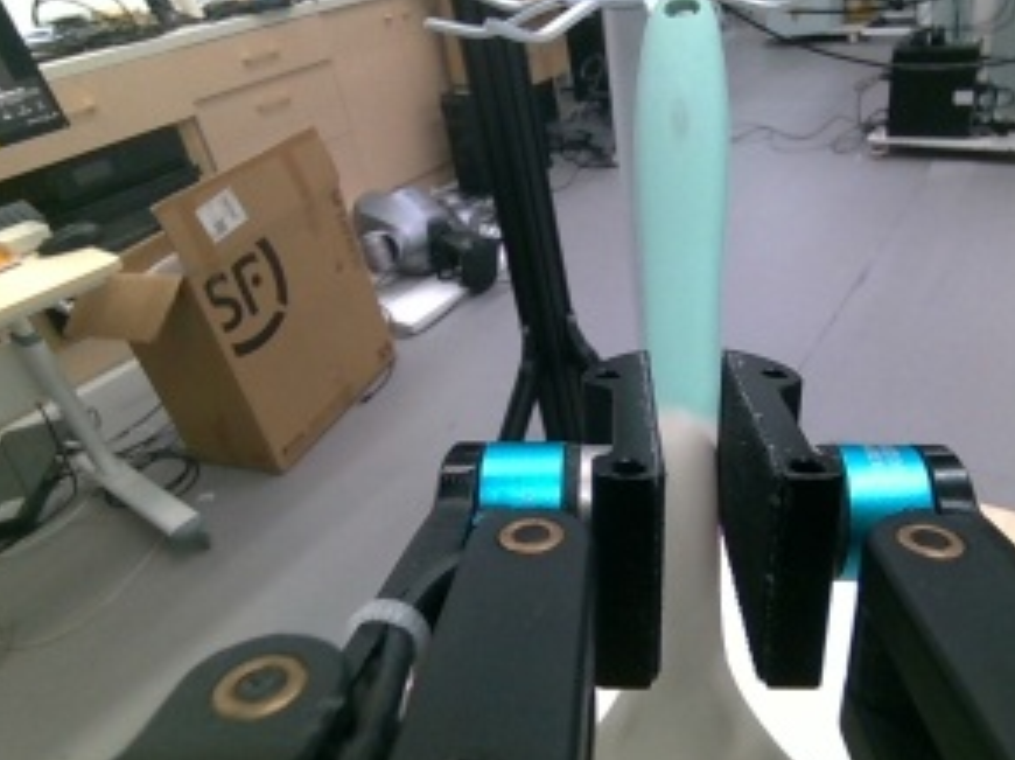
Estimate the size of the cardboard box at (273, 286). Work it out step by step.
Actual span ≈ 61.0 cm
Endpoints: (162, 397), (346, 214)
Span in pixels = √((346 − 162)² + (397 − 214)²) = 260 px
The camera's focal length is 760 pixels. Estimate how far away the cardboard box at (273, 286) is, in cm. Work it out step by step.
Depth = focal length × actual span ÷ span in pixels = 760 × 61.0 ÷ 260 = 178.3 cm
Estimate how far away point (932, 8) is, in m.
3.250
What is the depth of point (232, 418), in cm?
172.9
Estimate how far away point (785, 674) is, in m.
0.086
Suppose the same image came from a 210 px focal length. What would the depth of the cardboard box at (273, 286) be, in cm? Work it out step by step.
Depth = focal length × actual span ÷ span in pixels = 210 × 61.0 ÷ 260 = 49.3 cm
